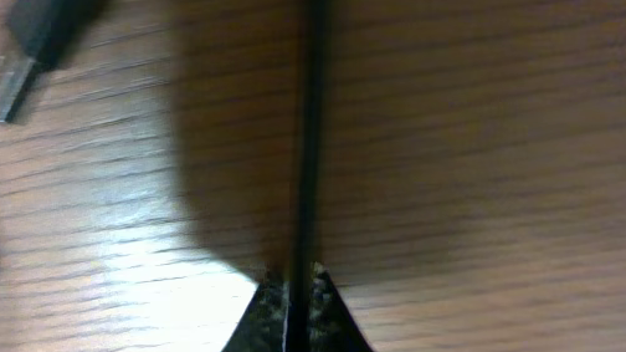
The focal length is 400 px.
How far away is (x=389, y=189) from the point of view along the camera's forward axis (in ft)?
0.304

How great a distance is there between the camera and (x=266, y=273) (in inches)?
3.86

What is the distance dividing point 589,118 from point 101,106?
10.4 cm

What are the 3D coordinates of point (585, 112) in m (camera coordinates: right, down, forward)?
(0.058, -0.014, 0.089)

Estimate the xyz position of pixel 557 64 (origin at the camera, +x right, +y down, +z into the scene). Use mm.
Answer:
(50, -23, 84)

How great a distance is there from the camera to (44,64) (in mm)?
75

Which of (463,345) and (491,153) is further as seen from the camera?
(463,345)

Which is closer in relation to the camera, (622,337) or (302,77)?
(302,77)

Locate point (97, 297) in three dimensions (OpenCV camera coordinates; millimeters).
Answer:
(-55, 31, 99)

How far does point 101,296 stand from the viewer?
0.099 m

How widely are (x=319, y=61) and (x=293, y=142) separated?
0.018m

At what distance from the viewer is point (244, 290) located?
3.92 inches

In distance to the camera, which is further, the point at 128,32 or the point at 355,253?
the point at 355,253

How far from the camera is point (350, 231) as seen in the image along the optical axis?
0.315 ft

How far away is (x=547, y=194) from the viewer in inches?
3.76

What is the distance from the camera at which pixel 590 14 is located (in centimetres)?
8.1

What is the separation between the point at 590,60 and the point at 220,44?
0.245ft

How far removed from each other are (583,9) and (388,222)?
5.8 cm

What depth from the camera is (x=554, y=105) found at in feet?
0.288
